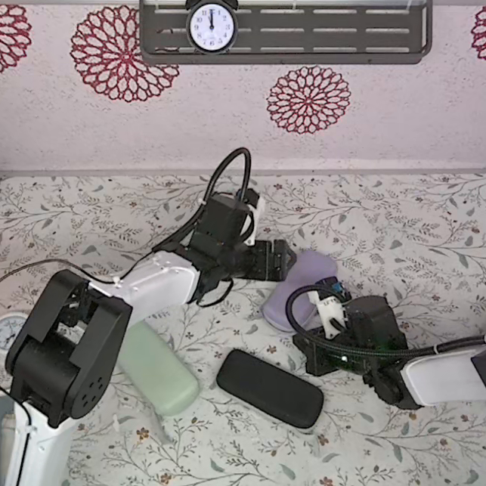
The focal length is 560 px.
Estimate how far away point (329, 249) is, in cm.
112.9
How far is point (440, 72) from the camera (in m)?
1.101
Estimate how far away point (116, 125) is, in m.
1.190
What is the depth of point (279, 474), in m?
0.845
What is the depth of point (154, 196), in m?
1.206
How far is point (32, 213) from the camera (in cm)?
117.6
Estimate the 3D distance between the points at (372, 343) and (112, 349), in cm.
39.5
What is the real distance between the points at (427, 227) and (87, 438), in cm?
76.7
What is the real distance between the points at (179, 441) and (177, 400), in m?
0.060
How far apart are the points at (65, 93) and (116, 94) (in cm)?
10.1
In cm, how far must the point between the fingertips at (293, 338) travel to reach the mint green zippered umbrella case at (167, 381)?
22.9
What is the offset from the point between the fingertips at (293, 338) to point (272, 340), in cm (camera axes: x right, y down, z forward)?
-3.5, 0.6, 1.6
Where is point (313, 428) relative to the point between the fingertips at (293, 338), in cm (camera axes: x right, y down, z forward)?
1.5, 11.8, -10.5
